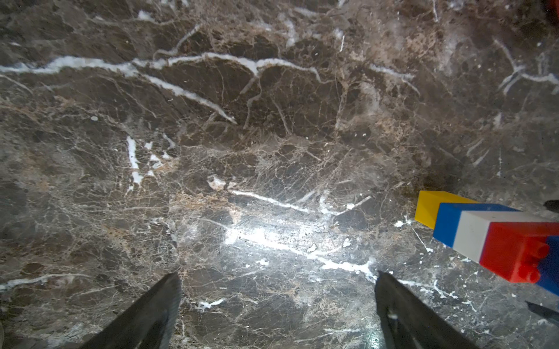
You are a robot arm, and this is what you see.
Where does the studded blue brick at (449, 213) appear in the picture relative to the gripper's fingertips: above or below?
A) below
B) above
B) above
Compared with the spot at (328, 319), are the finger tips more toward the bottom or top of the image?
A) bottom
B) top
B) top
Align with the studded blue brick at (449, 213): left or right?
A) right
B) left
A) right
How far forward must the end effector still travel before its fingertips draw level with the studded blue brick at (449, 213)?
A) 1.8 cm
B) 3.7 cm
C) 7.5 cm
C) 7.5 cm
